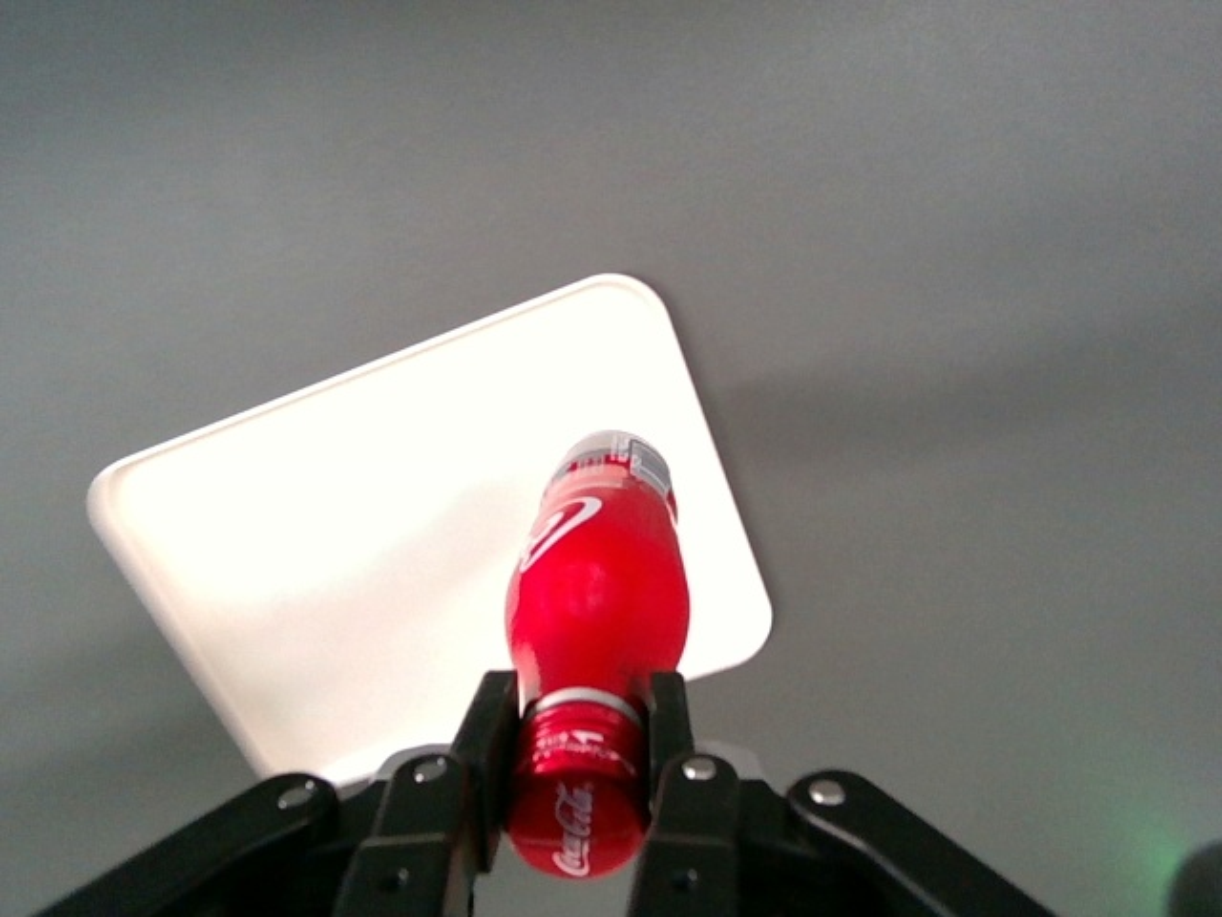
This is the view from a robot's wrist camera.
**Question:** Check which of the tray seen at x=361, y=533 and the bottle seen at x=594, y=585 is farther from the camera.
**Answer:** the tray

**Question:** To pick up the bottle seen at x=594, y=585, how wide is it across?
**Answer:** about 3.9 cm

